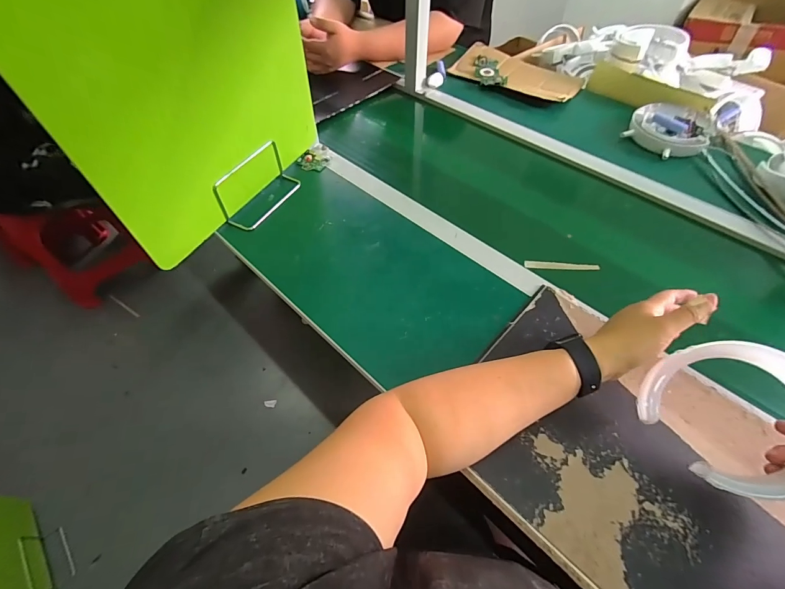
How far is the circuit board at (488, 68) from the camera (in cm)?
89.4
